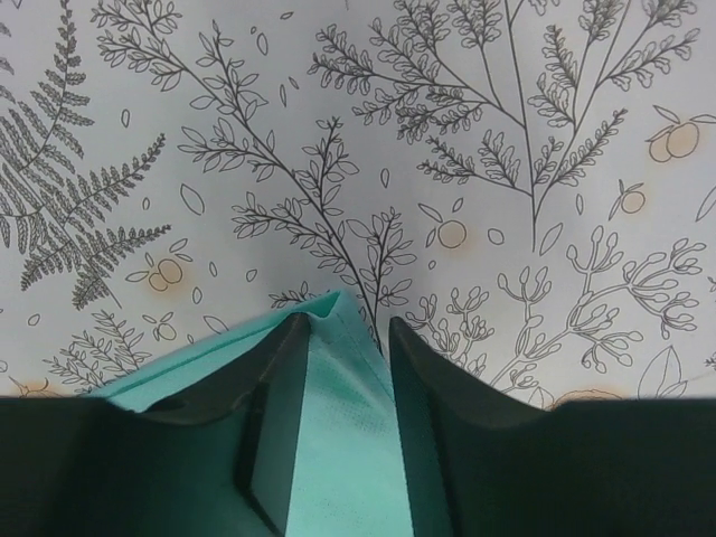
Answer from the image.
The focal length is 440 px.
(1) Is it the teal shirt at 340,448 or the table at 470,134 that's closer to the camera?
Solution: The table
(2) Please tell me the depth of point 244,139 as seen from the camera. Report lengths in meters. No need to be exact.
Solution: ~0.13 m
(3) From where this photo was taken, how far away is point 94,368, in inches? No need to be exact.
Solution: ~6 in
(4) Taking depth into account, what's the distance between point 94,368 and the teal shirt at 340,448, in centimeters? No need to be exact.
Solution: ~10 cm
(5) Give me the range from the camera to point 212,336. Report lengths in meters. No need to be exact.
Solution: ~0.16 m
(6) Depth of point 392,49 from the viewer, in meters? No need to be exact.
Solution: ~0.12 m
